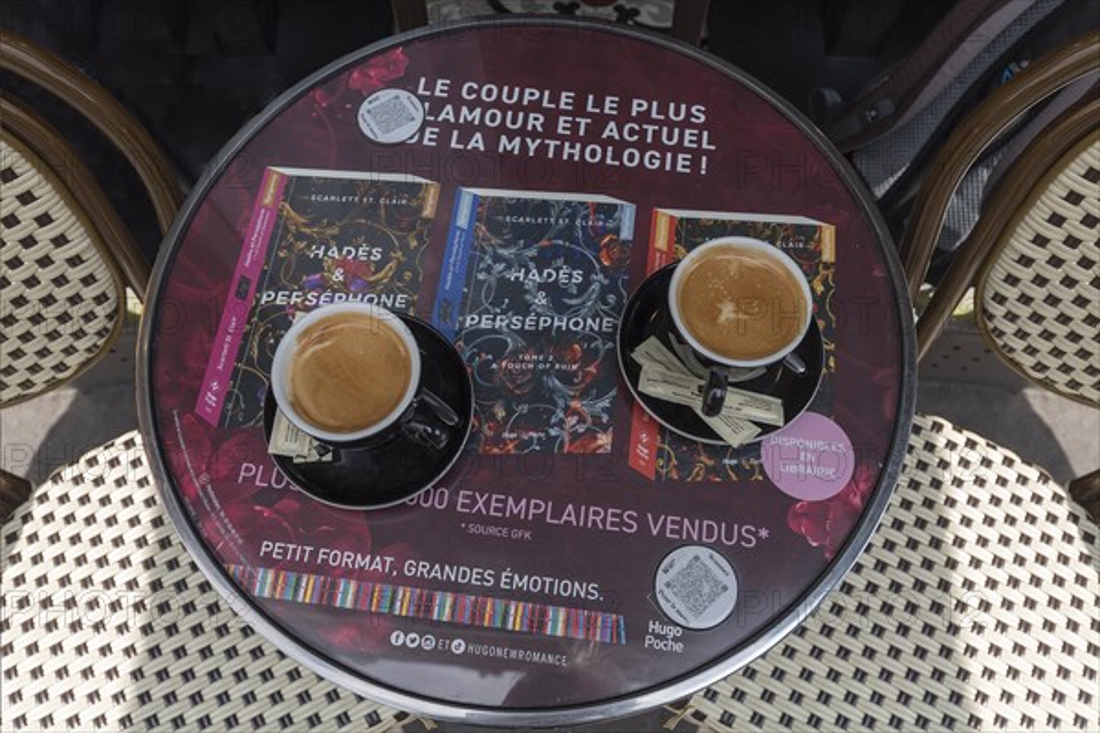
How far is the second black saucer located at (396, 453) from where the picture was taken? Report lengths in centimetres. 89.2 centimetres
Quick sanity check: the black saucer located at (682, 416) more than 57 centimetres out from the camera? yes
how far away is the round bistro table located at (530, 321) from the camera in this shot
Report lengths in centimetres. 93.1 centimetres
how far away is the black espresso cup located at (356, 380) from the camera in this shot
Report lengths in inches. 32.9 inches
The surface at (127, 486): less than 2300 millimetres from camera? yes
